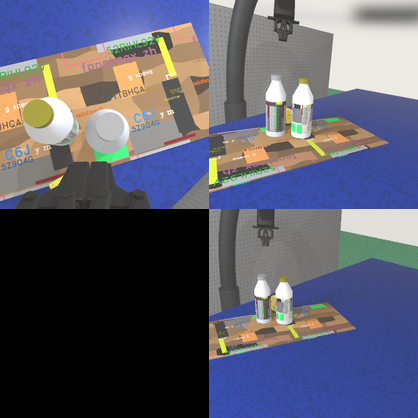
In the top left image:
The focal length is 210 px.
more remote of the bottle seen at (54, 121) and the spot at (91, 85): the spot at (91, 85)
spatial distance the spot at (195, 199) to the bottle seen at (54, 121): 88.5 centimetres
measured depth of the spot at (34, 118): 22.1 centimetres
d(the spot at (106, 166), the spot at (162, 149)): 30.7 centimetres
